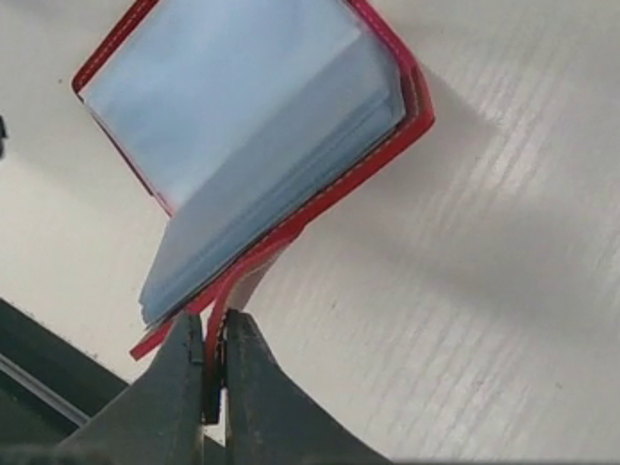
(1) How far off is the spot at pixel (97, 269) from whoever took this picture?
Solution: 0.276 m from the camera.
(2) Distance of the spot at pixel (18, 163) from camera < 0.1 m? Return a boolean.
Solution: False
